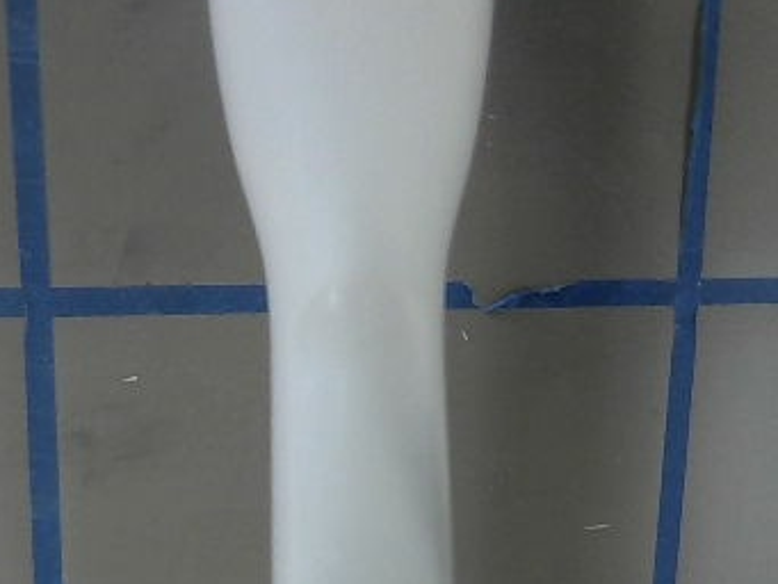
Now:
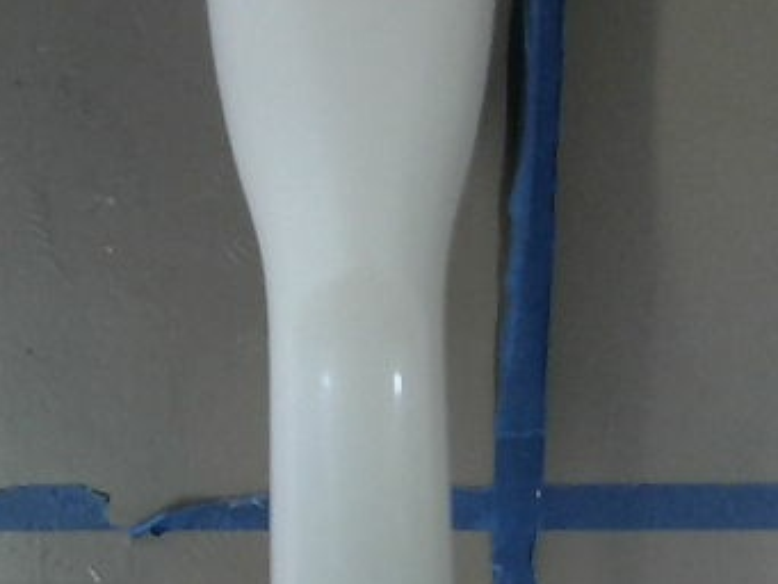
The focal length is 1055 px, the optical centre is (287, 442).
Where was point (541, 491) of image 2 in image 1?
[702, 282]
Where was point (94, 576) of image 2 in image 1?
[463, 337]
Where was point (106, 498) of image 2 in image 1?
[474, 289]
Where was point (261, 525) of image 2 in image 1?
[556, 304]
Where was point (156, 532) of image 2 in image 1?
[506, 309]
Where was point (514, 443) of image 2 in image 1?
[688, 254]
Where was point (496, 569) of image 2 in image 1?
[677, 326]
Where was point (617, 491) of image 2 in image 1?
[737, 281]
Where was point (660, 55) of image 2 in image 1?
[761, 51]
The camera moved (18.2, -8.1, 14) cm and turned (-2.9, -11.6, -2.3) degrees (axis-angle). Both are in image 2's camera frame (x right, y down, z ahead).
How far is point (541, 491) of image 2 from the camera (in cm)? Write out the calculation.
In image 1: (702, 282)
Lens distortion: small
Corrected for the turn = (702, 282) rotated by (2.9, 11.6, 2.3) degrees = (988, 229)
Disparity in x = 988 - 541 = 447 px
Pixels from centre = 988 - 287 = 701 px
Depth = (focal length * move right - pixels from centre * move ahead) / disparity = (1055 * 18.2 - 701 * 14) / 447 = (19201 - 9814) / 447 = 9387 / 447 = 21.0 cm
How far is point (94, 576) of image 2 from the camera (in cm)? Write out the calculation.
In image 1: (463, 337)
Lens distortion: small
Corrected for the turn = (463, 337) rotated by (2.9, 11.6, 2.3) degrees = (701, 287)
Disparity in x = 701 - 94 = 607 px
Pixels from centre = 701 - 287 = 414 px
Depth = (focal length * move right - pixels from centre * move ahead) / disparity = (1055 * 18.2 - 414 * 14) / 607 = (19201 - 5796) / 607 = 13405 / 607 = 22.1 cm
